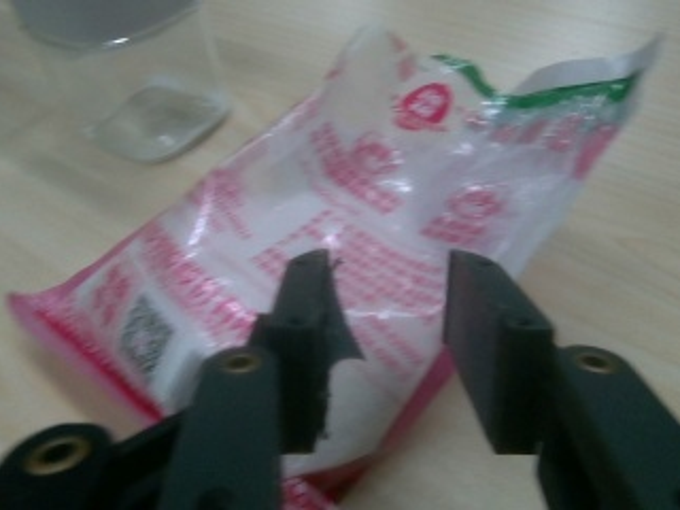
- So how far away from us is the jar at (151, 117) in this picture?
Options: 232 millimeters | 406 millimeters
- 232 millimeters
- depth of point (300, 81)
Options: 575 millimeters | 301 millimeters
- 301 millimeters
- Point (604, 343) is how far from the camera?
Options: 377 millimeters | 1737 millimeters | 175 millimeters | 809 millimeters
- 175 millimeters
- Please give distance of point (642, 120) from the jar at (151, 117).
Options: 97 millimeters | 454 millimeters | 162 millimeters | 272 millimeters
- 272 millimeters
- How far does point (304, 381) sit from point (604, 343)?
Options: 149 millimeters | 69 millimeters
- 149 millimeters
